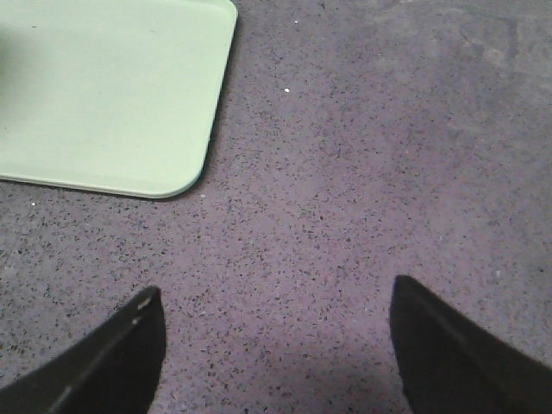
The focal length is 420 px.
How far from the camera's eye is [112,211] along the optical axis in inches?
12.35

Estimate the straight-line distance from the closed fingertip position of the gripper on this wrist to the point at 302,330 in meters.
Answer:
0.168

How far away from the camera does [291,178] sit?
0.344 metres

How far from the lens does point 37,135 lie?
13.56 inches

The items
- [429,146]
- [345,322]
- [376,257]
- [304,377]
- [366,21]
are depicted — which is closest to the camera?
[304,377]

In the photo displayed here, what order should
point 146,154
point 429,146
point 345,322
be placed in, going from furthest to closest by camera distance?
point 429,146 → point 146,154 → point 345,322

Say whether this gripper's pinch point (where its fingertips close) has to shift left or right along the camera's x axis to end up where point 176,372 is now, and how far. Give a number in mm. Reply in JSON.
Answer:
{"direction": "left", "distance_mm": 62}

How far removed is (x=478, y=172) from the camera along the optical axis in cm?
36.3

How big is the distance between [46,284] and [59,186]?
78mm

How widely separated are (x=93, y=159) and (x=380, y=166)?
234mm

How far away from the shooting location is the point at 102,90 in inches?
14.88

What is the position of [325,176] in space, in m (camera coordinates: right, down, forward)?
(0.039, -0.018, 0.348)

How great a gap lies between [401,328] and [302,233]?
209mm

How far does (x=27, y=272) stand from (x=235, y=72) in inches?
9.70

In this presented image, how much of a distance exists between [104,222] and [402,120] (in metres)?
0.270

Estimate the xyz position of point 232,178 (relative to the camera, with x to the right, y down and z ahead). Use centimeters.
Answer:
(-3.7, -1.5, 33.9)

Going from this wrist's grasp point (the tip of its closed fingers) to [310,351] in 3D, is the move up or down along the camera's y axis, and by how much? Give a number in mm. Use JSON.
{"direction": "down", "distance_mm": 65}

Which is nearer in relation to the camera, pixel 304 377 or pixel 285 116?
pixel 304 377

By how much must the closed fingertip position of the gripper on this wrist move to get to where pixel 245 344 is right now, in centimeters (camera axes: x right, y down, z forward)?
(-2.2, 6.1, 15.1)

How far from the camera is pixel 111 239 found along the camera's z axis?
0.301m

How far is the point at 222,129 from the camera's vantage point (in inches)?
14.47

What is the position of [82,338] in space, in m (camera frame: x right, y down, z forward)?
(-0.121, 0.087, 0.263)

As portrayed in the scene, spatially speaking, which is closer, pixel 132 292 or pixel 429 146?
pixel 132 292

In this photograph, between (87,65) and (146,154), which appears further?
(87,65)

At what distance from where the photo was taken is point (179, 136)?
1.167ft

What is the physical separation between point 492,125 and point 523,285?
161 millimetres

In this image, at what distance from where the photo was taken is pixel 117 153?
0.341 metres
